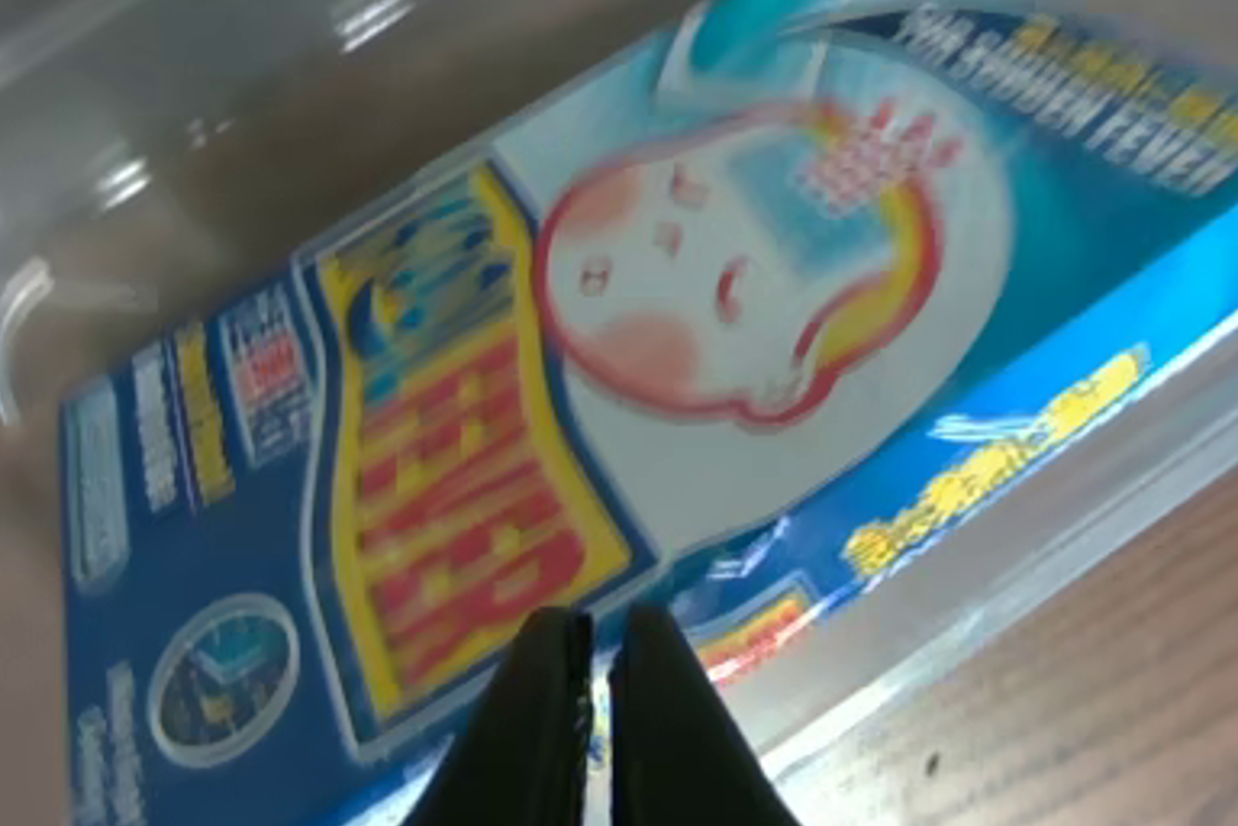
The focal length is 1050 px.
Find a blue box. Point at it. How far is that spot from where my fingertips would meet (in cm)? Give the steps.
Where the fingertips would meet: pixel (567, 656), depth ≈ 9.5 cm
Blue box: pixel (694, 343), depth ≈ 13.9 cm
Ahead = object depth - fingertip depth = 13.9 - 9.5 = 4.4 cm
Right of the fingertips ≈ 1.6 cm
Down from the fingertips ≈ -2.6 cm
Total distance = √(ahead² + right² + down²) = √(4.4² + 1.6² + (-2.6)²) = 5.4 cm
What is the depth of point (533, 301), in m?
0.155
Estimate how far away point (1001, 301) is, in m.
0.125
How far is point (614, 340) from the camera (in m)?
0.145
